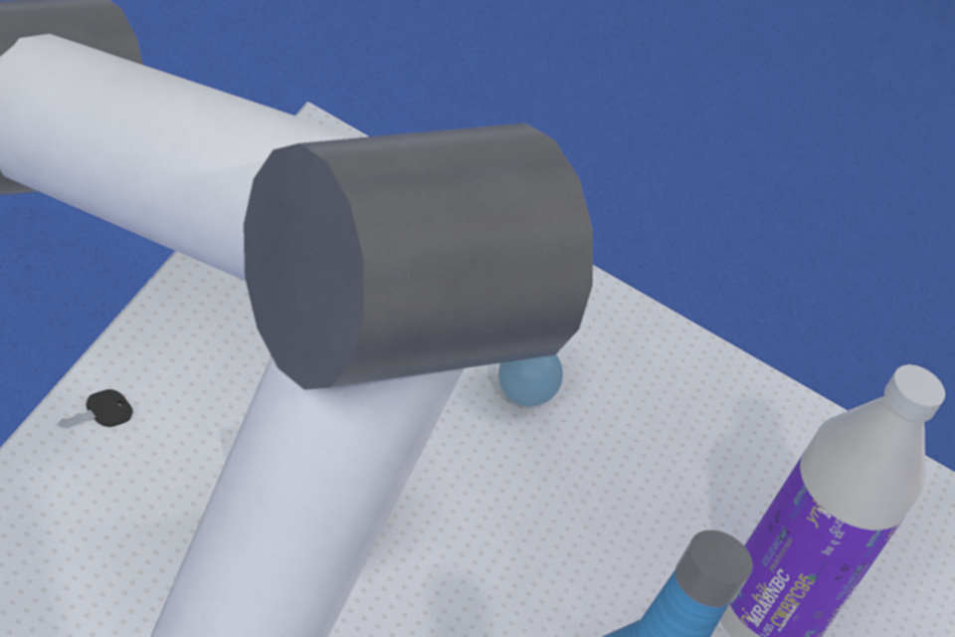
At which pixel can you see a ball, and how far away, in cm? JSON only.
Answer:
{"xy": [531, 379], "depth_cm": 162.5}

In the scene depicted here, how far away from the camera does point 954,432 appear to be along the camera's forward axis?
122.00 inches

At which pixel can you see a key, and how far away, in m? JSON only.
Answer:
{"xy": [102, 410], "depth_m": 1.530}

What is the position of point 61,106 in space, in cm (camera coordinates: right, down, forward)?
(-16.7, -8.5, 107.6)

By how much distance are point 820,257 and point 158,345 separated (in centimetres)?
176.4

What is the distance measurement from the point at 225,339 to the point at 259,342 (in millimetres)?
21

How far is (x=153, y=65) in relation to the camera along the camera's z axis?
3071 mm

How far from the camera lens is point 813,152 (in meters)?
3.382

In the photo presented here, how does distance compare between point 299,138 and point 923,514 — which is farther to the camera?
point 923,514

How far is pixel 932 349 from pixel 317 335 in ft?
7.753

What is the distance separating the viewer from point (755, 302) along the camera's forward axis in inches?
123.65

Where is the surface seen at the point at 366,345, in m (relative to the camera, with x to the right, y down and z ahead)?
(-0.036, 0.009, 0.884)

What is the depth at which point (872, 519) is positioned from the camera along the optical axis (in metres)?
1.488

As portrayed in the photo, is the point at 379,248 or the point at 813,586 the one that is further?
the point at 813,586

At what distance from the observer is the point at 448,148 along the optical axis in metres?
0.911

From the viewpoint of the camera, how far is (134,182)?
102.3 cm

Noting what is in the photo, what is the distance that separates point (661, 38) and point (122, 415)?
2.003m

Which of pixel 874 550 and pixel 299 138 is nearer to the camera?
pixel 299 138

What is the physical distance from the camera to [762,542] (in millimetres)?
1542
